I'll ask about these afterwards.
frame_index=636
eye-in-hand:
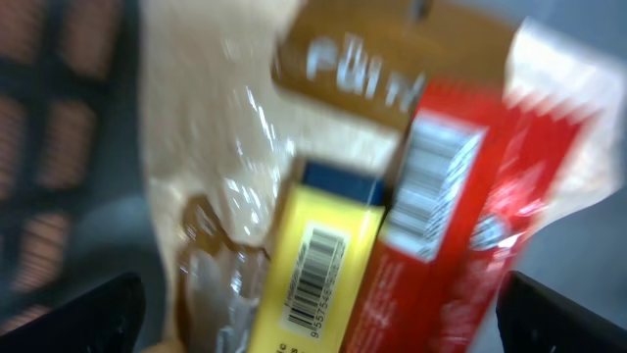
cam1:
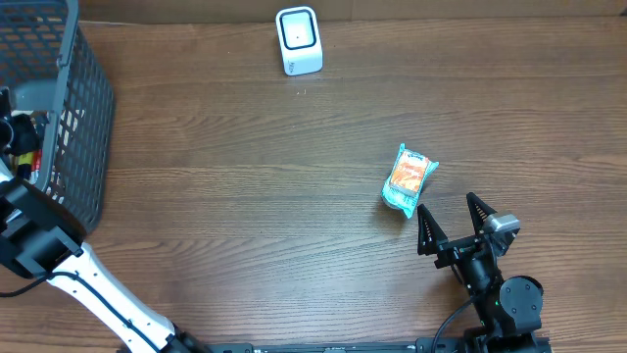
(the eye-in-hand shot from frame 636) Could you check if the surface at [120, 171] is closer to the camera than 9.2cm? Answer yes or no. no
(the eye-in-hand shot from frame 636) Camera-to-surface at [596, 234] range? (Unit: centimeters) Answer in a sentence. The distance from the camera to the surface at [596, 234] is 12.5cm.
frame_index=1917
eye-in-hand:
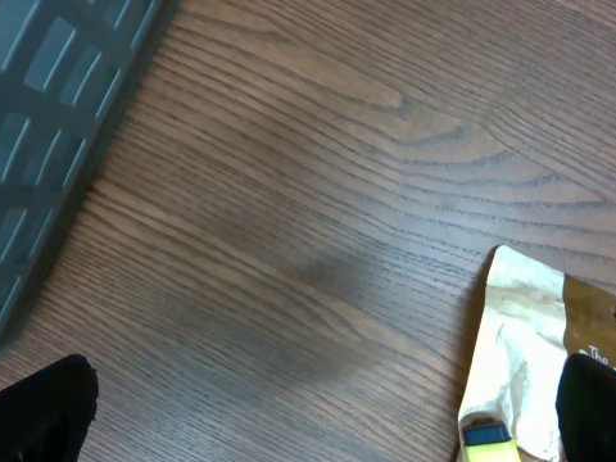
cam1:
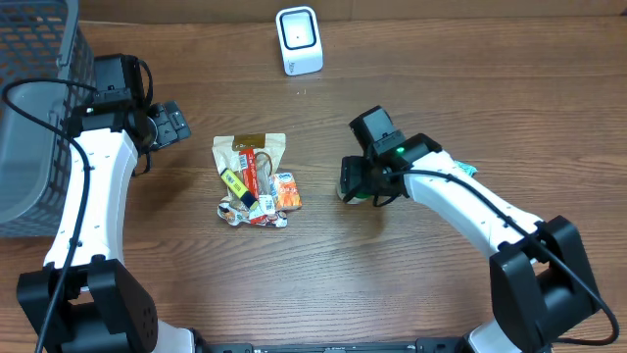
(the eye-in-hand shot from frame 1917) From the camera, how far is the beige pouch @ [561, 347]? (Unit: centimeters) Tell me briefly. The beige pouch @ [561, 347] appears at a camera distance of 21.6cm.
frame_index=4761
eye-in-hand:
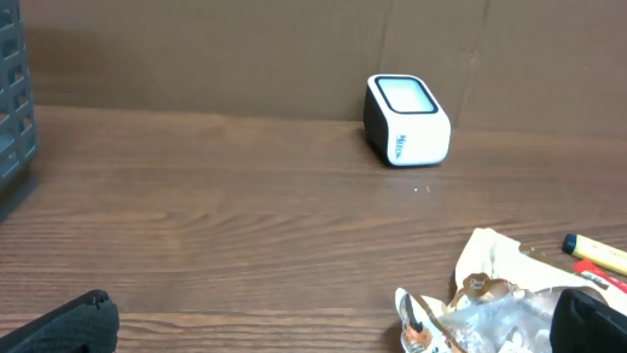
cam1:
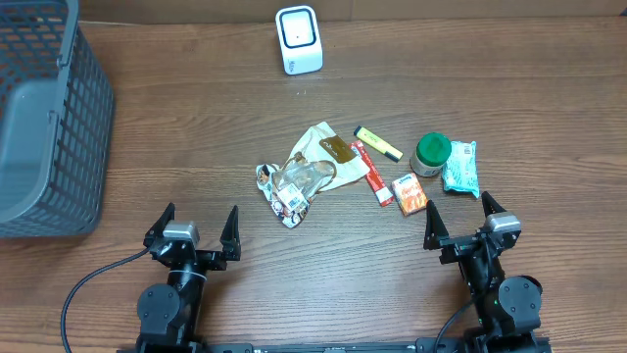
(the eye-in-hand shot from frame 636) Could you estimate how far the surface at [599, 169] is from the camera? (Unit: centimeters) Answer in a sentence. The surface at [599, 169] has a depth from the camera of 11.9cm.
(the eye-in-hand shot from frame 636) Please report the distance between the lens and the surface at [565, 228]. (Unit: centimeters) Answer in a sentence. In camera coordinates, the surface at [565, 228] has a depth of 12.5cm.
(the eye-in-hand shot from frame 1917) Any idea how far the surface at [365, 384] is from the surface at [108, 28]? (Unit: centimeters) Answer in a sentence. The direct distance between the surface at [365, 384] and the surface at [108, 28] works out to 22.1cm.
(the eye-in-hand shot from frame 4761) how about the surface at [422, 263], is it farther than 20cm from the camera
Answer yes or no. yes
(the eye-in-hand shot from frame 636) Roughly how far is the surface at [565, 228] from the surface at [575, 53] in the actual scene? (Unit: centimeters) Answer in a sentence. distance from the surface at [565, 228] to the surface at [575, 53] is roughly 6.6cm
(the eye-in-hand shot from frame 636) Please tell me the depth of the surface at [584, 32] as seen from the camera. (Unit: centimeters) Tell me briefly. The surface at [584, 32] sits 11.2cm from the camera.
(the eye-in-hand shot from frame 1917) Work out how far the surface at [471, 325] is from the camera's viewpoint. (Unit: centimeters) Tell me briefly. The surface at [471, 325] lies at roughly 23.8cm from the camera.
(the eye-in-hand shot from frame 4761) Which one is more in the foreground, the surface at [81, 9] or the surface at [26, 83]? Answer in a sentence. Looking at the surface at [81, 9] and the surface at [26, 83], the camera sits closer to the surface at [26, 83].
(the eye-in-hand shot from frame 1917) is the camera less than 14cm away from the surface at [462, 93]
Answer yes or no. no
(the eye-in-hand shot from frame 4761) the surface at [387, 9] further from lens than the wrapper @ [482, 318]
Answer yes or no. yes
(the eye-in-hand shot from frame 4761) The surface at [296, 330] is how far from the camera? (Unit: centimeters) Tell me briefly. The depth of the surface at [296, 330] is 28.5cm.
